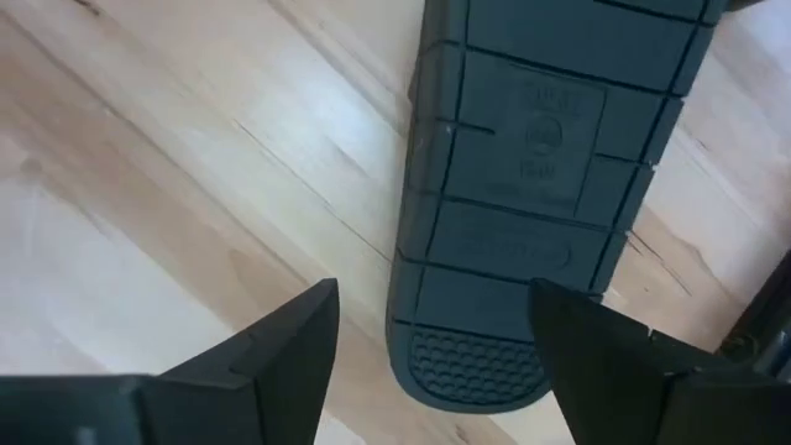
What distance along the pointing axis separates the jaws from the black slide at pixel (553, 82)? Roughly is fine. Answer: 0.04 meters.
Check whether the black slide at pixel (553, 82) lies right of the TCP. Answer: Yep.
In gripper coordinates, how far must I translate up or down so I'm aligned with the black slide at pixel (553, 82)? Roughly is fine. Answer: 0.05 meters up.
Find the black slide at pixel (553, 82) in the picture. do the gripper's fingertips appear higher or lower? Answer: Lower.
